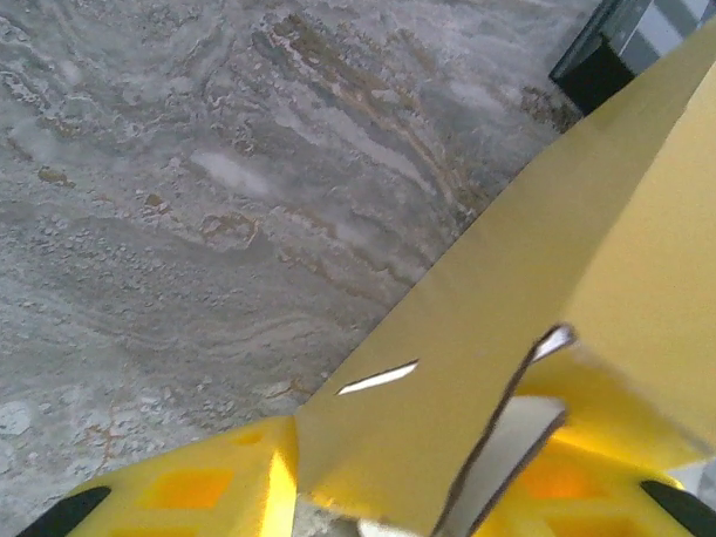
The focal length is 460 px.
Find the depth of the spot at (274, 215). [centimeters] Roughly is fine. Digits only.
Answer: 20
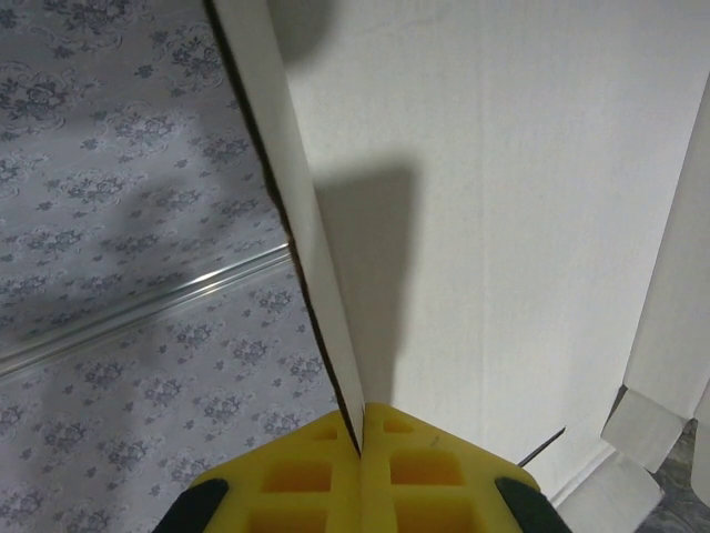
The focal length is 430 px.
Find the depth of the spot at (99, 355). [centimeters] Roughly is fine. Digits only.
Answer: 61
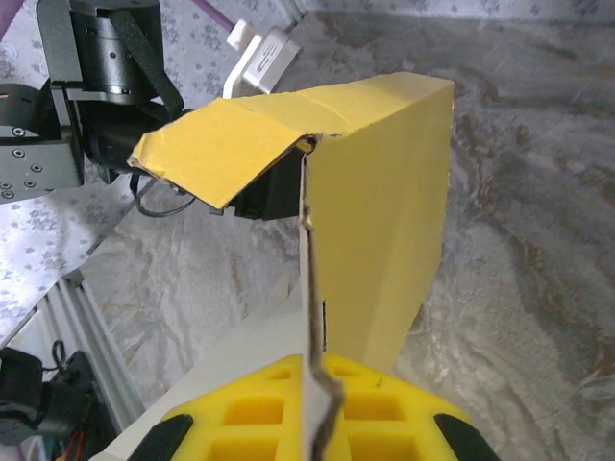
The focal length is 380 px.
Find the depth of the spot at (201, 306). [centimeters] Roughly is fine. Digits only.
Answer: 51
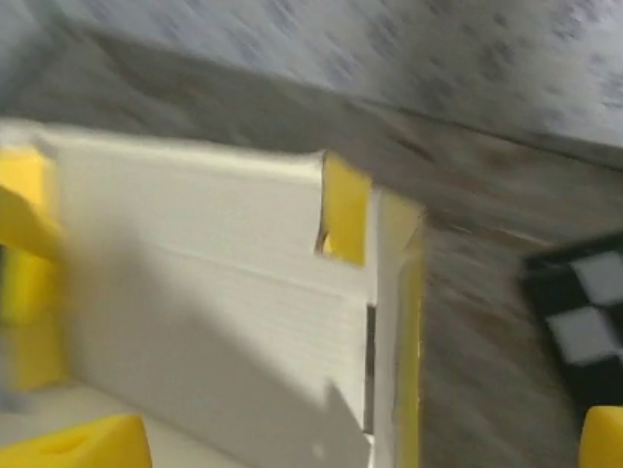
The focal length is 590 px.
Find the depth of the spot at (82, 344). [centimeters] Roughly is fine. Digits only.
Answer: 31
